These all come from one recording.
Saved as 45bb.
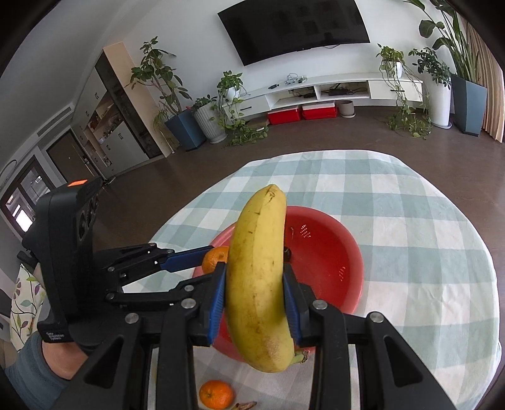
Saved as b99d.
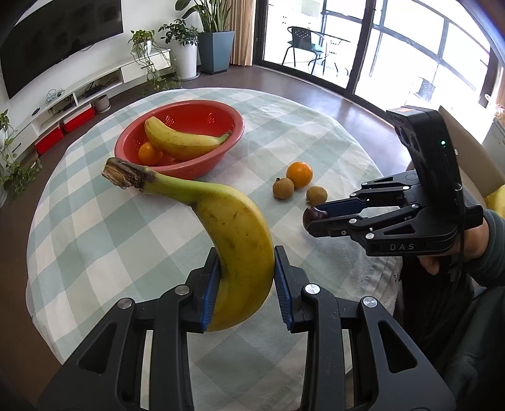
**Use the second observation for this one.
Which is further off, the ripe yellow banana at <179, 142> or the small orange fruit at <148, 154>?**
The small orange fruit

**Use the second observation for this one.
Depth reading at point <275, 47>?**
2090 mm

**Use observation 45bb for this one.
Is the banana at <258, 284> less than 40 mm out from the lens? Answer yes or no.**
No

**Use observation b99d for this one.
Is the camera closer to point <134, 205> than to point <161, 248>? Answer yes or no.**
No

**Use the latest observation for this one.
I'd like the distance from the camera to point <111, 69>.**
1146 mm

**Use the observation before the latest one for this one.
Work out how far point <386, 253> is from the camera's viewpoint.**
208 mm

